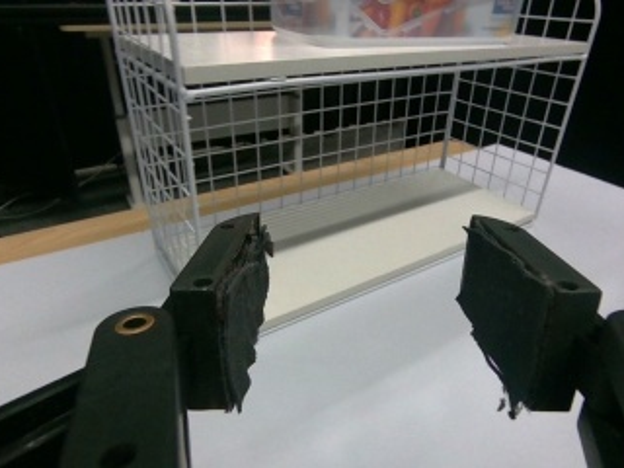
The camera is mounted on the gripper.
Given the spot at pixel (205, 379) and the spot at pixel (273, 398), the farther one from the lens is the spot at pixel (273, 398).
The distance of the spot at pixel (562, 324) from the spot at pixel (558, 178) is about 0.634 meters.
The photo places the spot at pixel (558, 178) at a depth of 0.610 meters.
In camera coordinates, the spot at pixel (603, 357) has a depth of 0.066 meters.
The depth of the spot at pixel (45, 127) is 1.780 meters.
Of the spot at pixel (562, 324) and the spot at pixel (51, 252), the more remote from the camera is the spot at pixel (51, 252).
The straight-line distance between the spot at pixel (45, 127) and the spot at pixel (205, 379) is 2.071 meters.
